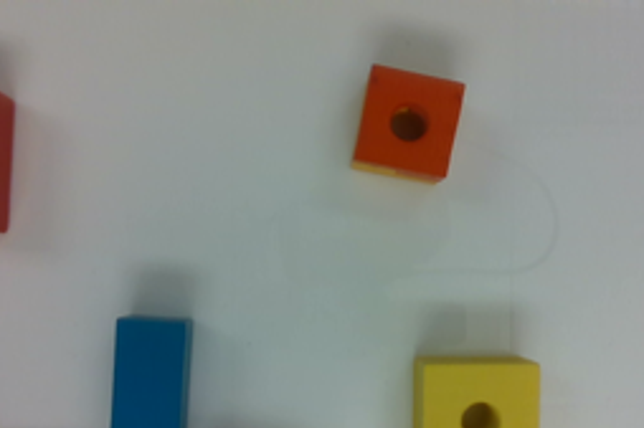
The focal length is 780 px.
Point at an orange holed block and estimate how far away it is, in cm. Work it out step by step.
Pixel: (412, 110)
Edges: (398, 176), (418, 75)
Size in pixels = sqrt((418 - 398)^2 + (176 - 75)^2) = 103 px
Physical size ≈ 4.3 cm
Depth = focal length * physical size / size in pixels = 780 * 4.3 / 103 = 32.6 cm
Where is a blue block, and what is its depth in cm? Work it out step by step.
Pixel: (153, 348)
Edges: (116, 387), (189, 391)
Size in pixels = sqrt((189 - 116)^2 + (391 - 387)^2) = 73 px
Physical size ≈ 3.1 cm
Depth = focal length * physical size / size in pixels = 780 * 3.1 / 73 = 33.1 cm
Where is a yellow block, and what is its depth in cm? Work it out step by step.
Pixel: (477, 403)
Edges: (414, 417), (538, 417)
Size in pixels = 538 - 414 = 124 px
Physical size ≈ 5.3 cm
Depth = focal length * physical size / size in pixels = 780 * 5.3 / 124 = 33.3 cm
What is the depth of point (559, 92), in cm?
35.7
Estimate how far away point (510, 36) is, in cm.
35.5
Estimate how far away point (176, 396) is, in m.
0.331
